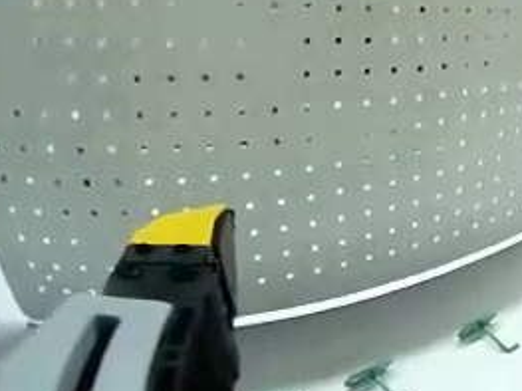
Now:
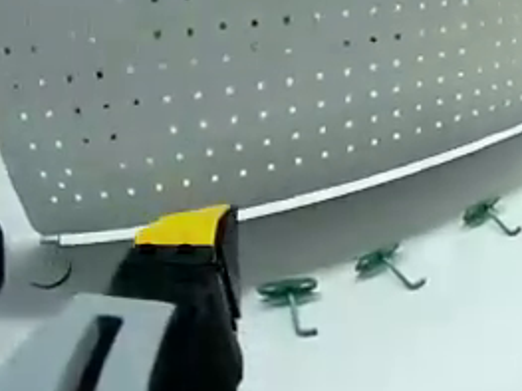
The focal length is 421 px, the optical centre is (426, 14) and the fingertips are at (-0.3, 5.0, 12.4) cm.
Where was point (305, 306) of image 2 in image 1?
out of view
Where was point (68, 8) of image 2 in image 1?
[54, 83]
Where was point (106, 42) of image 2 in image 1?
[90, 118]
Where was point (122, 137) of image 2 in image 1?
[107, 214]
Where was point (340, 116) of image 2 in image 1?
[333, 234]
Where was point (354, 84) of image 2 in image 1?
[347, 203]
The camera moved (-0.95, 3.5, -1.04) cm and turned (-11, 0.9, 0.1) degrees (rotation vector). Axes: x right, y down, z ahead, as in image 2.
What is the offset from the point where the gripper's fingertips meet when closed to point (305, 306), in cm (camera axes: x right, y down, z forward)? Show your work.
Match in image 1: out of view, so can't triangulate
Depth by eye ≈ 23.6 cm
Right of the camera ≈ -8.6 cm
Down from the camera ≈ 20.6 cm
Offset = (right, down, depth) − fingertips = (-8.6, 20.6, 23.6) − (-0.3, 5.0, 12.4) = (-8.3, 15.6, 11.2) cm
Between the fingers? no
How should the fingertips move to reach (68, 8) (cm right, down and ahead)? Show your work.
Match in image 1: (54, 83)
Lens distortion: too large to triangulate
Depth by eye ≈ 21.4 cm
Right of the camera ≈ -25.0 cm
Down from the camera ≈ -0.4 cm
Offset = (right, down, depth) − fingertips = (-25.0, -0.4, 21.4) − (-0.3, 5.0, 12.4) = (-24.7, -5.4, 9.0) cm
Between the fingers? no
